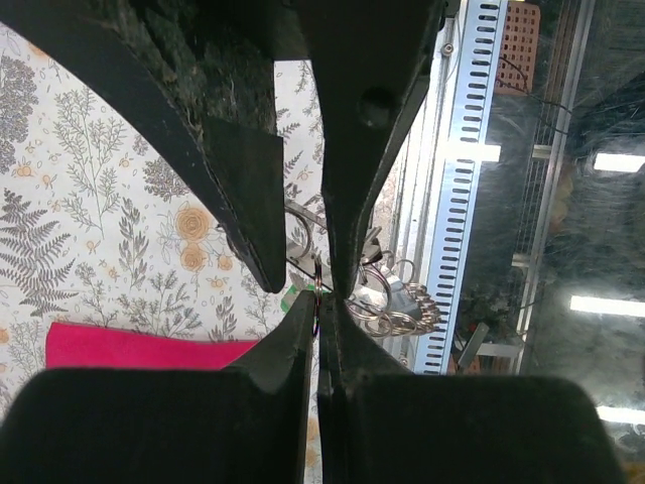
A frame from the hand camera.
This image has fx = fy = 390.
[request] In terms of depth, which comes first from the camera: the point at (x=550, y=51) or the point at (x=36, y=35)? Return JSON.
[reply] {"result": "point at (x=36, y=35)"}
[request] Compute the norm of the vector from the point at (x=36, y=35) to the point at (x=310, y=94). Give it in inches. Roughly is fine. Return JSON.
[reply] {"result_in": 15}
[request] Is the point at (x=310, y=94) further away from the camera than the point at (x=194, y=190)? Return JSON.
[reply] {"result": true}
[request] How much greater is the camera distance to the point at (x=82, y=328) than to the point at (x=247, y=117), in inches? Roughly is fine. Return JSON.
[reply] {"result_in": 14}
